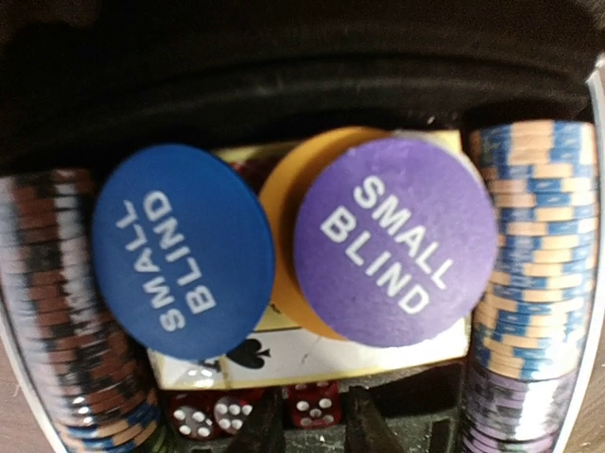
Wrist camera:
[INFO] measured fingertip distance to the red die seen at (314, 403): 0.2 inches
